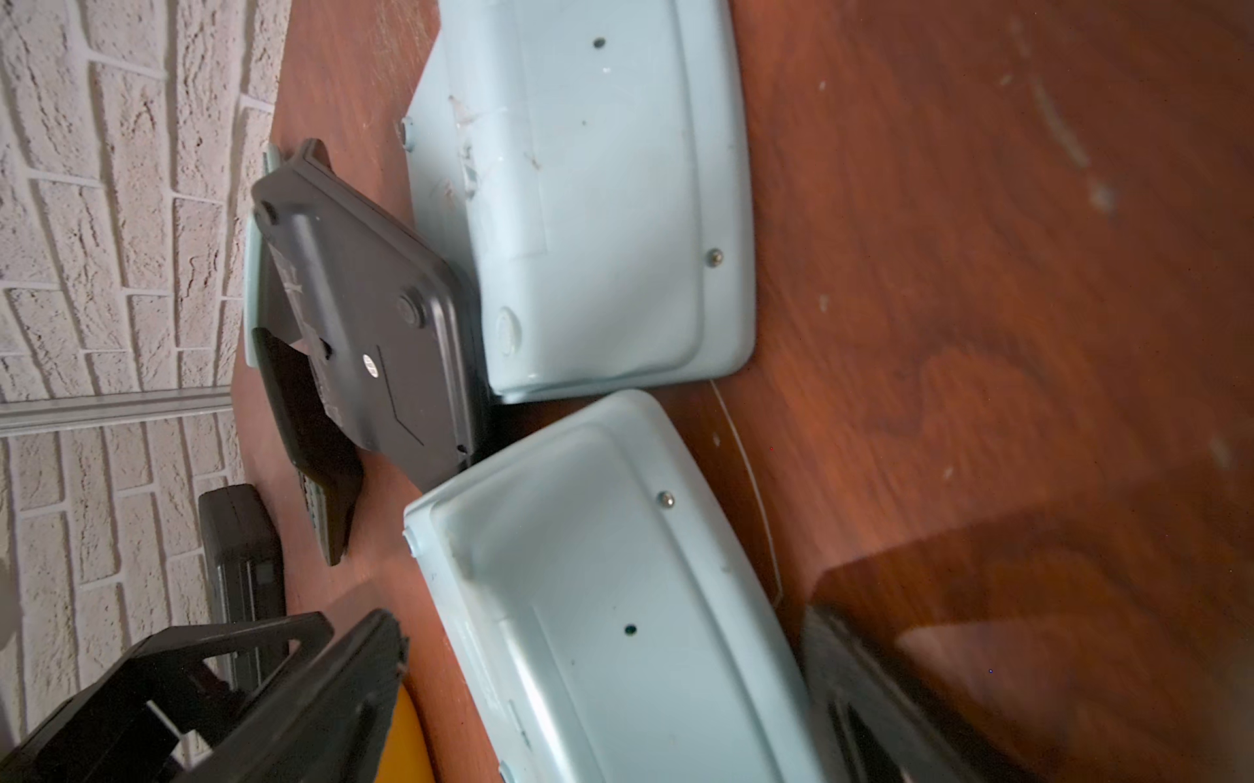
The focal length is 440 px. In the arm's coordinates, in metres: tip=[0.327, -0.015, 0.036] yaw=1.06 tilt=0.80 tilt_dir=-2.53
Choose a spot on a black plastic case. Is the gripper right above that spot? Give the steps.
Black plastic case: pixel (385, 308)
Where the gripper would land: (608, 634)
Error right in the image ≈ -0.083 m
Error up in the image ≈ 0.065 m
Image right, in the arm's axes = (cos(yaw), sin(yaw)) = (cos(1.06), sin(1.06)) = (0.489, 0.872)
Image up, in the arm's axes = (-sin(yaw), cos(yaw)) = (-0.872, 0.489)
Move = error right × image right + error up × image up = -0.083 × (0.489, 0.872) + 0.065 × (-0.872, 0.489) = (-0.097, -0.041) m
New position = tip + move = (0.327, -0.015) + (-0.097, -0.041) = (0.230, -0.056) m
Length of the move = √((-0.097)² + (-0.041)²) = 0.105 m
Lined up (within 0.02 m)? 0.105 ≥ 0.02, so no
